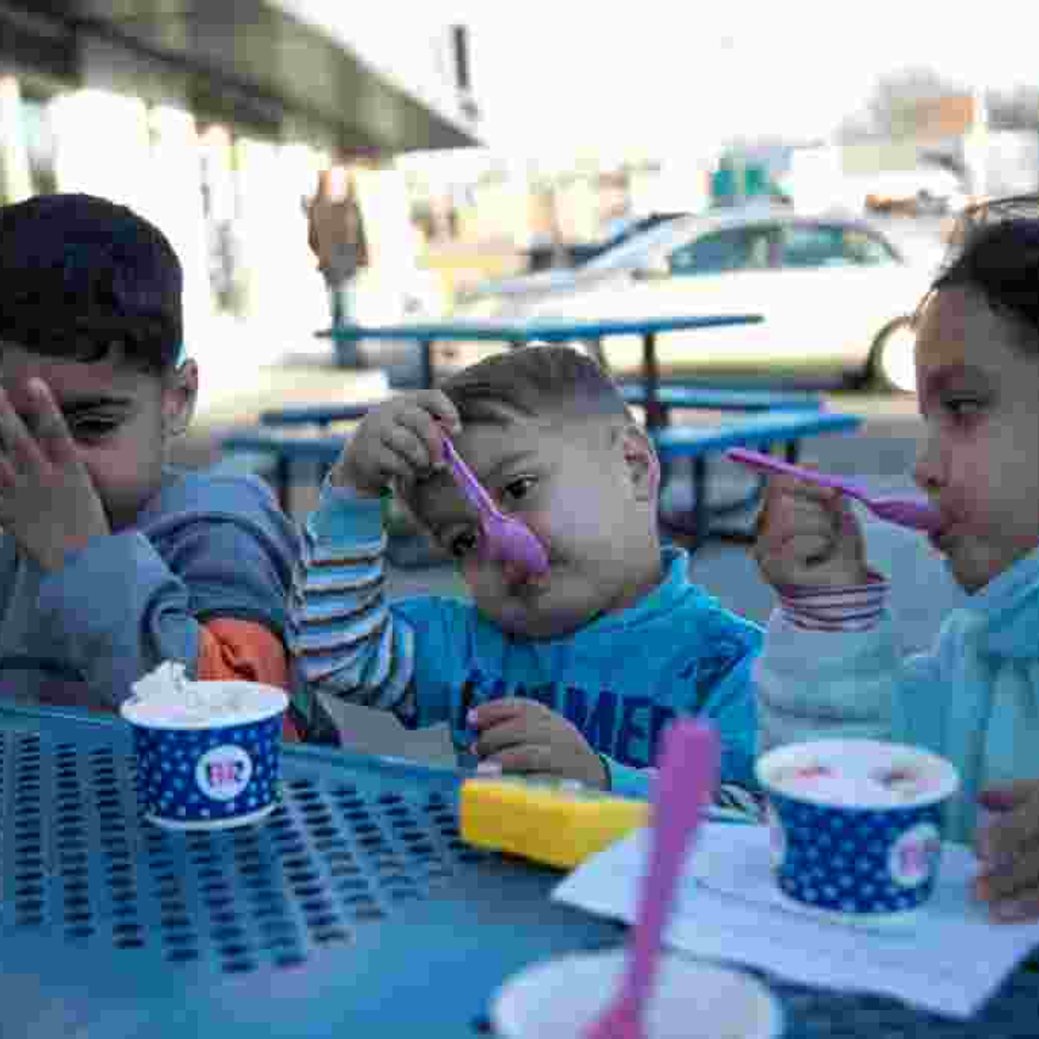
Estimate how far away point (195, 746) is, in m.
1.106
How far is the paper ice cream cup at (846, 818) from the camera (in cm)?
87.3
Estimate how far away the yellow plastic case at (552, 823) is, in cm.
101.4
